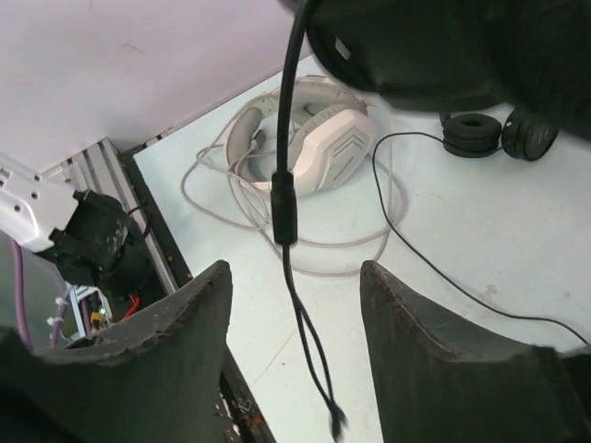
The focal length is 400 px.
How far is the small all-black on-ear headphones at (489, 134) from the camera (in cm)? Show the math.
Physical size: about 13.1 cm
Edge pixels: (443, 132), (555, 138)
Size in the image = sqrt((555 - 443)^2 + (138 - 132)^2) = 112 px
Distance = focal length * physical size / size in the image = 400 * 13.1 / 112 = 46.8 cm
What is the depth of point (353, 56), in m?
0.11
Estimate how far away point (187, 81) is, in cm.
71.0
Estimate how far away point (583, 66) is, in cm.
6.9
